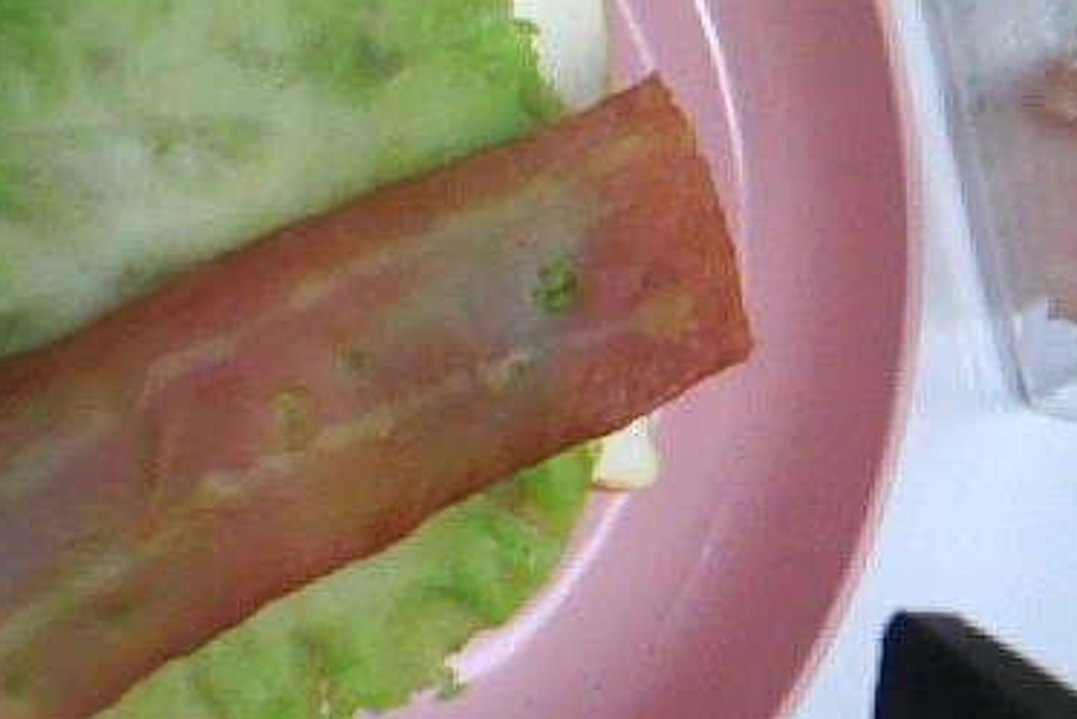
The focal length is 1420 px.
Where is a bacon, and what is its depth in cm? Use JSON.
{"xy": [93, 500], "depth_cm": 15.9}
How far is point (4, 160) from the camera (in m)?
0.16
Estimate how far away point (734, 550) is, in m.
0.23
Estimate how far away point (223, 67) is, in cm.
17.2
